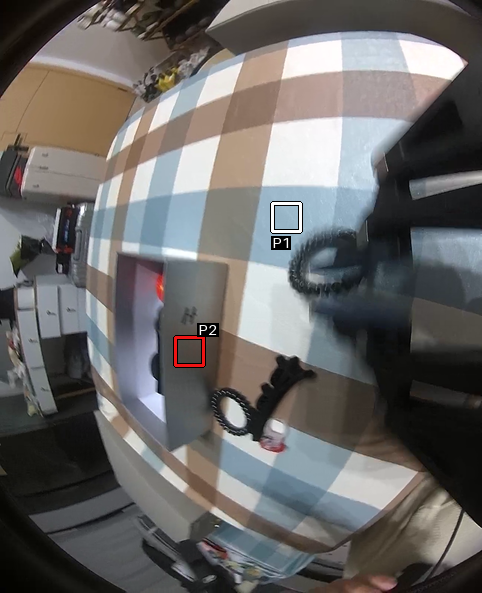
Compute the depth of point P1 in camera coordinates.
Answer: 164 millimeters, roughly.
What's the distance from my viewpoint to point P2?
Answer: Estimated at 173 millimeters.
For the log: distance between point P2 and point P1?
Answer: My estimate is 129 millimeters.
